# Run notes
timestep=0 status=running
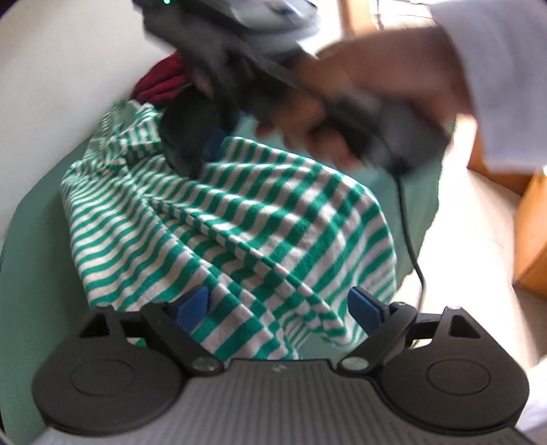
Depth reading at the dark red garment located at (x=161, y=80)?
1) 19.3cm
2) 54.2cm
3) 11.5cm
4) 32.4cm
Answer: 2
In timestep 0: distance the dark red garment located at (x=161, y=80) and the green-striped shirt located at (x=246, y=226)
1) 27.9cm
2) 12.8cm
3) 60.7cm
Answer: 3
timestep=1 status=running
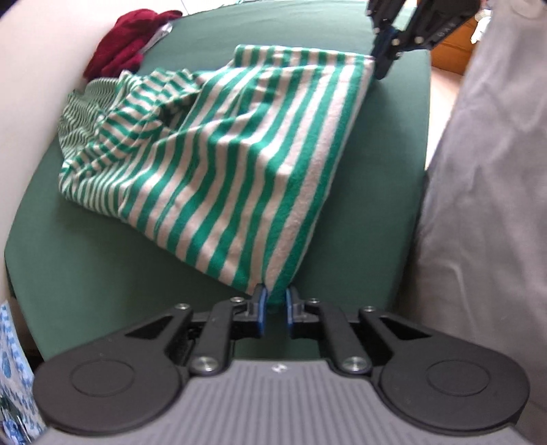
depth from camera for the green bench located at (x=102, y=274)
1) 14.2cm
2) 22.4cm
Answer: 2
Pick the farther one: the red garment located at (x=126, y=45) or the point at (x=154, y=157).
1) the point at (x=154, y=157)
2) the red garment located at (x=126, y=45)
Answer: 2
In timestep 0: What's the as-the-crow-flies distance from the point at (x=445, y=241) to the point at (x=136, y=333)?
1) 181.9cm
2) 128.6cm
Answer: 2
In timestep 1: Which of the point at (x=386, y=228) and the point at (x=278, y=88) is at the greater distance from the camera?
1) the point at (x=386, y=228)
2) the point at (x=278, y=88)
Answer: 2
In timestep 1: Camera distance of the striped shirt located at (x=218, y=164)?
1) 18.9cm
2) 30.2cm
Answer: 1
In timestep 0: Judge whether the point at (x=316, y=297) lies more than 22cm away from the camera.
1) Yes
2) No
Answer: 2
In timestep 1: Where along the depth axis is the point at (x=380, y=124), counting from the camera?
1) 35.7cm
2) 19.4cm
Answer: 2
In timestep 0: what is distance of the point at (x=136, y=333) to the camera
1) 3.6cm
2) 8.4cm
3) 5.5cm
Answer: 2
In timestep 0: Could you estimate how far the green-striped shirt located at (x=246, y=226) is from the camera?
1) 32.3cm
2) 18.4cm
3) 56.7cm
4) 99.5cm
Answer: 2
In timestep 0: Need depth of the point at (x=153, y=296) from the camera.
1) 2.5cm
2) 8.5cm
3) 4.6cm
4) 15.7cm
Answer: 4
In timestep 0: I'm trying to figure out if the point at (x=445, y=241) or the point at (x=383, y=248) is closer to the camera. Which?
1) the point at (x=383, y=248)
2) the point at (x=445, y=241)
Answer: 1
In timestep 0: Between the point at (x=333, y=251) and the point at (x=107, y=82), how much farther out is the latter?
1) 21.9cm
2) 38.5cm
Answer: 2
